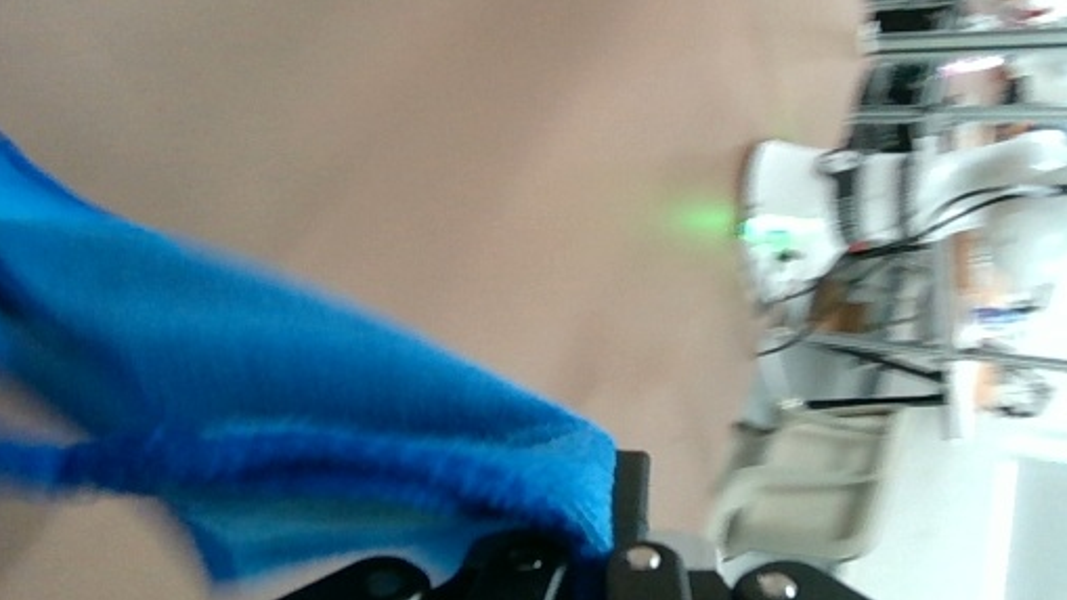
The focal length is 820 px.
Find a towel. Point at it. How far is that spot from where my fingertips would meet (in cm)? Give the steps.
Where the fingertips would meet: pixel (603, 530), depth ≈ 16.4 cm
Towel: pixel (300, 429), depth ≈ 19.9 cm
Ahead = object depth - fingertip depth = 19.9 - 16.4 = 3.5 cm
Right of the fingertips ≈ -7.7 cm
Down from the fingertips ≈ -1.1 cm
Total distance = √(ahead² + right² + down²) = √(3.5² + (-7.7)² + (-1.1)²) = 8.5 cm
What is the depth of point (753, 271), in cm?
107.9
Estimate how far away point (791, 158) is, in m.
1.053
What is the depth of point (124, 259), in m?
0.244
